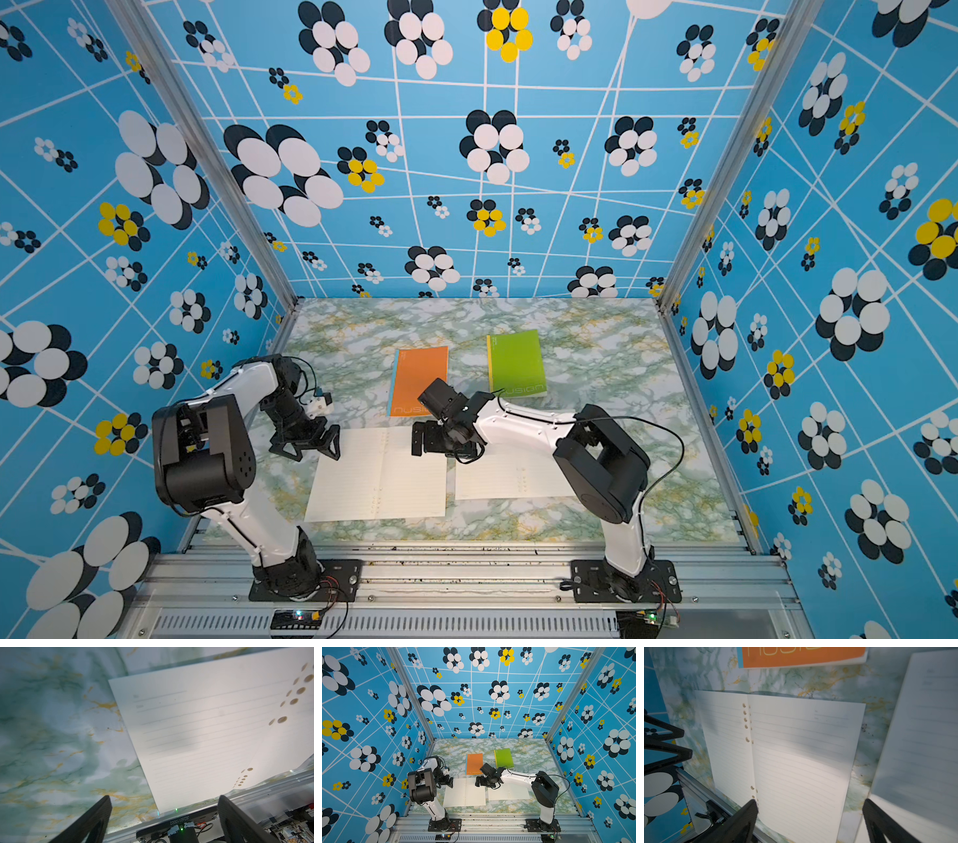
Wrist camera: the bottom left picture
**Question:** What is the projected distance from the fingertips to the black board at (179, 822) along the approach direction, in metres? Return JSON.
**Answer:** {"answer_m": 0.081}

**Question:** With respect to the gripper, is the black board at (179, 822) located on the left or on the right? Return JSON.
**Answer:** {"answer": "right"}

